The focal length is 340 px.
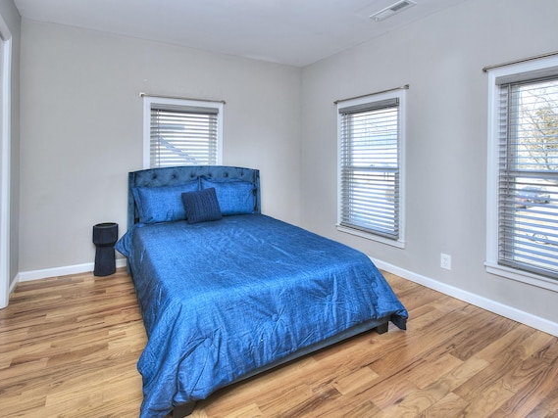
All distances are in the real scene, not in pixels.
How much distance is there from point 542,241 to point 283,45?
305 cm

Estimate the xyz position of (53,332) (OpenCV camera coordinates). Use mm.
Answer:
(-1538, 842, 2293)

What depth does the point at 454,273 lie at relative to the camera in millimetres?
2938

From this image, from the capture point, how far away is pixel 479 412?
1601 millimetres

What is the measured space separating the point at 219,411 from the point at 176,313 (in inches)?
20.1

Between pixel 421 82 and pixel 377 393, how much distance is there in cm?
262

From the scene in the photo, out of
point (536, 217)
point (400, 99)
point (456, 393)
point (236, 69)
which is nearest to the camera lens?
point (456, 393)

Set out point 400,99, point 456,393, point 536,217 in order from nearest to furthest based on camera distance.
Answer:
point 456,393 → point 536,217 → point 400,99

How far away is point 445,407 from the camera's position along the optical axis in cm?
163

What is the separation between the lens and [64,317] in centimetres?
251

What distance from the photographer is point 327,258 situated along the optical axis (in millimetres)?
2173

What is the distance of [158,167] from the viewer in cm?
371

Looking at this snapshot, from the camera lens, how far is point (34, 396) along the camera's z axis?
1.66m

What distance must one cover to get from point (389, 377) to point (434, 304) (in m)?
1.15

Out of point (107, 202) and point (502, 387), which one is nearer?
point (502, 387)

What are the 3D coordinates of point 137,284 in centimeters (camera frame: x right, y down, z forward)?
(-102, 54, 243)

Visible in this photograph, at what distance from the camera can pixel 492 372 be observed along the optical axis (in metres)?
1.90

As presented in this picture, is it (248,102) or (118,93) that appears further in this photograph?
(248,102)

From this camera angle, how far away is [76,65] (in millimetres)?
3298

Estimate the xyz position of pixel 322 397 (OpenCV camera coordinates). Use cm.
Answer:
(22, 95, 170)

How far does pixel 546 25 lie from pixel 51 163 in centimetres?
418

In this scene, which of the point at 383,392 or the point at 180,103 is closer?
the point at 383,392

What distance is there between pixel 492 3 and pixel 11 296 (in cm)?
449
